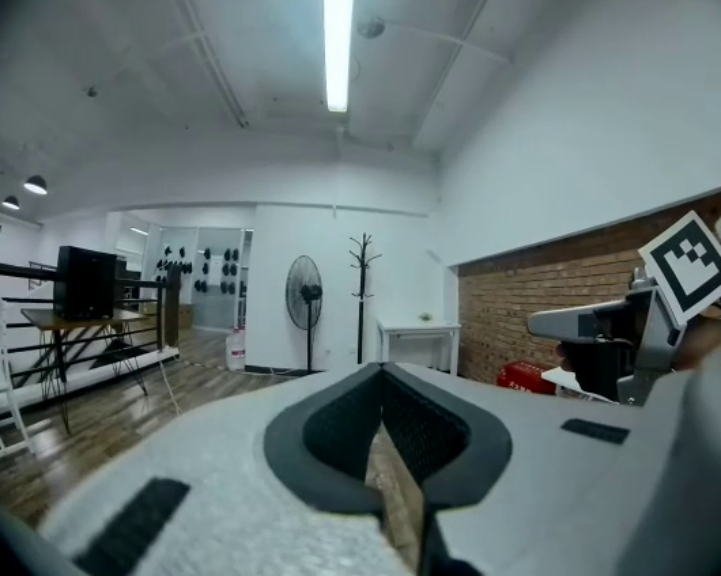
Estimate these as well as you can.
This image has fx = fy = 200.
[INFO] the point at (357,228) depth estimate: 244cm
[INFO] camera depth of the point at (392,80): 148cm
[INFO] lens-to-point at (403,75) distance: 140cm
